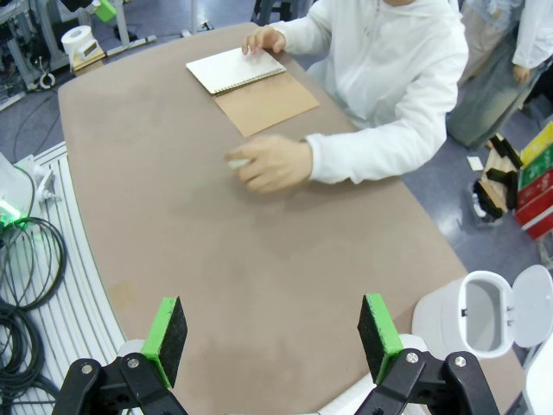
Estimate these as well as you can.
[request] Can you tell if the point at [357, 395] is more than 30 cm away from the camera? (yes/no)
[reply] Yes.
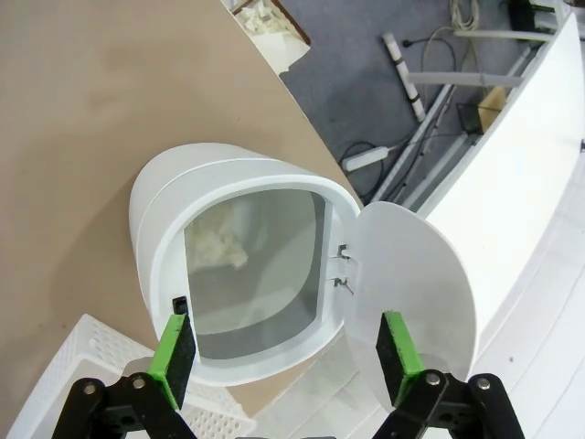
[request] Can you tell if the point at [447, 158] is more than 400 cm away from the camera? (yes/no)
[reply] No.
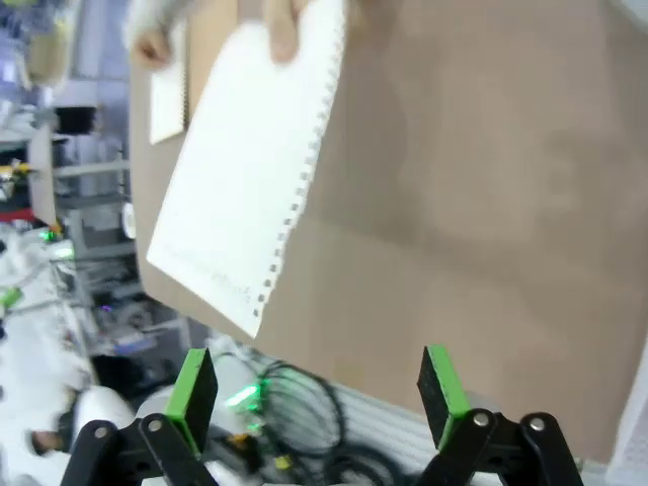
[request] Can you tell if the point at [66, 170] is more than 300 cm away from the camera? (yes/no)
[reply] No.
